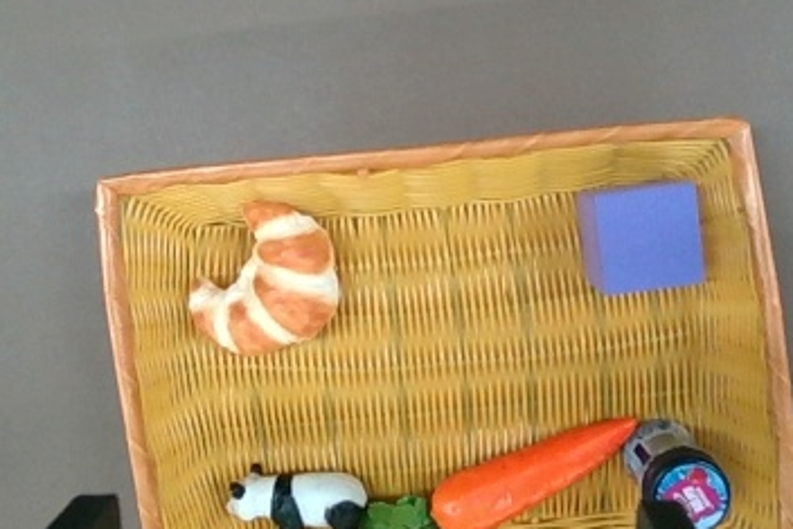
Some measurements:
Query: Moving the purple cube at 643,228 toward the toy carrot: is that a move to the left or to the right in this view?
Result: left
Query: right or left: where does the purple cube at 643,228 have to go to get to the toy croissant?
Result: left
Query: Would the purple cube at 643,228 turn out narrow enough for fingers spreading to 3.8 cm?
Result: no
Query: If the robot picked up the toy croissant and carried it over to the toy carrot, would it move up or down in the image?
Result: down
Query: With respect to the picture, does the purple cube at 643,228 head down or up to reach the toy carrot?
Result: down
